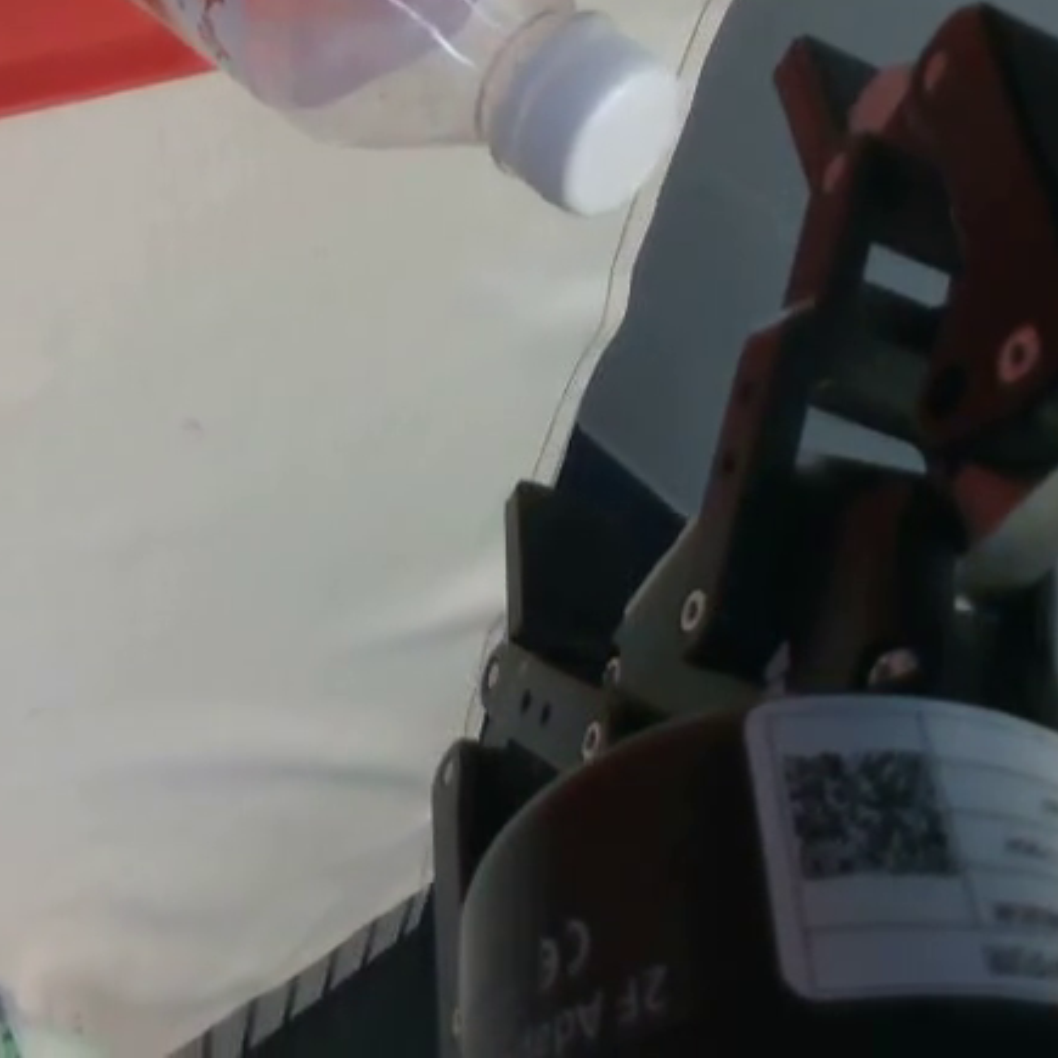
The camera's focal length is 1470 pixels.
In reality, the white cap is 32 mm wide.
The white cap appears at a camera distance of 258 mm.
